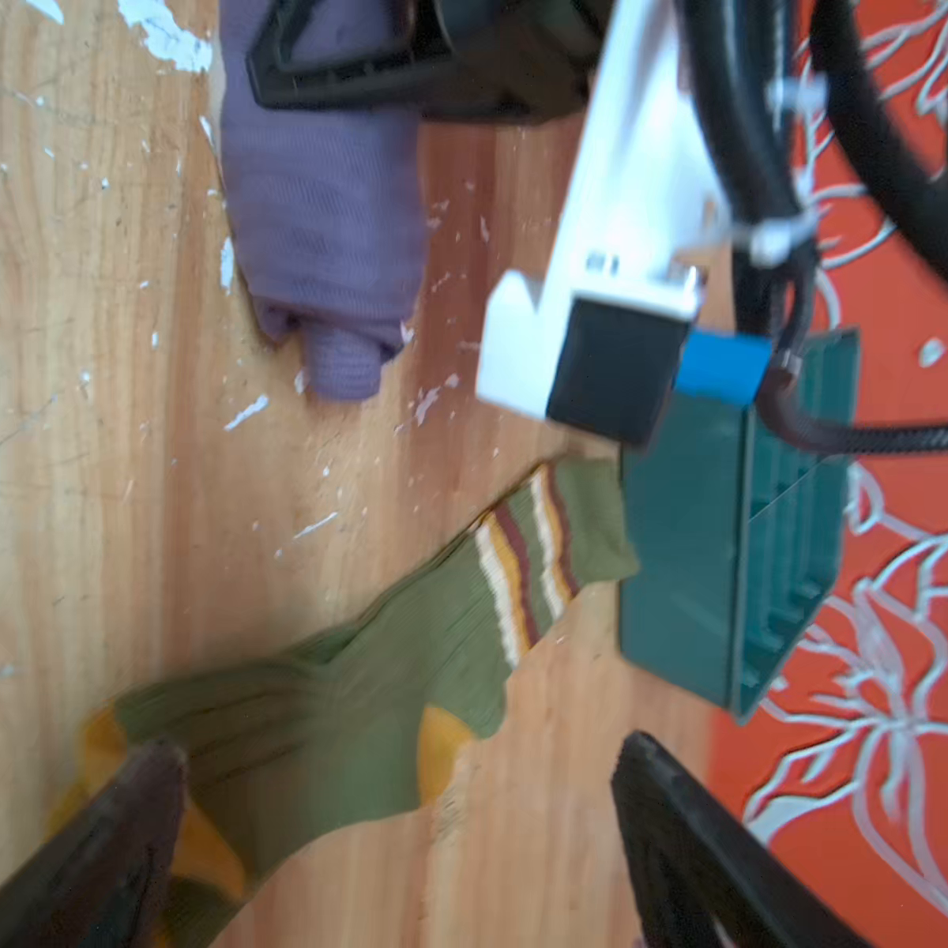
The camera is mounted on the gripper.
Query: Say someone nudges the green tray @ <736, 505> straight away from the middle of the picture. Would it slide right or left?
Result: right
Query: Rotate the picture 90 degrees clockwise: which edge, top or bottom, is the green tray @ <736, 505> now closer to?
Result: bottom
